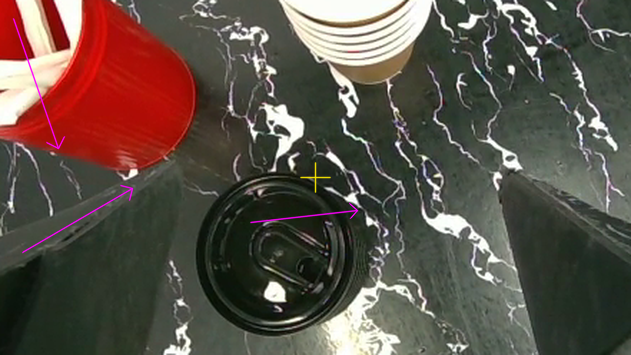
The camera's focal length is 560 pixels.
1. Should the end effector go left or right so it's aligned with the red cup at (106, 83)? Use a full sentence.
For alignment with the red cup at (106, 83), the direction of travel is left.
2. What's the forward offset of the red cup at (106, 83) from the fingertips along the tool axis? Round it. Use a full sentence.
The red cup at (106, 83) lies ahead of the gripper tips, along the gripper axis, by 5 inches.
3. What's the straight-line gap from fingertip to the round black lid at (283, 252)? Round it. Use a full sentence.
The gap between the jaw tips and the round black lid at (283, 252) is about 8 inches.
